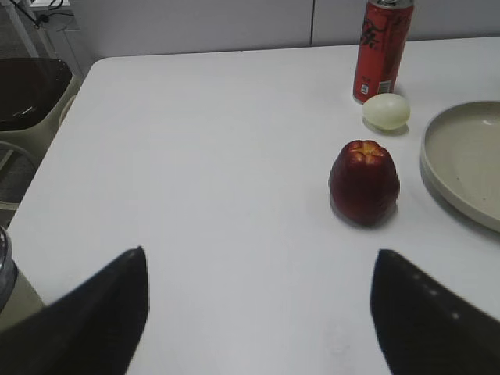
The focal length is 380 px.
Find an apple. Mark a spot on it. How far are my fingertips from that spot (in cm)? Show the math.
Where the fingertips would meet: pixel (257, 275), depth: about 12.0 cm
Apple: pixel (364, 181), depth: about 37.8 cm
Forward = object depth - fingertip depth = 37.8 - 12.0 = 25.8 cm
Right of the fingertips: about 11.0 cm
Down from the fingertips: about -2.5 cm
Straight-line distance = sqrt(forward^2 + right^2 + down^2) = sqrt(25.8^2 + 11.0^2 + (-2.5)^2) = 28.2 cm
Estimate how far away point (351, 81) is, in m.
0.600
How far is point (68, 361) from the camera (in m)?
0.073
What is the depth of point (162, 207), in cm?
45.8
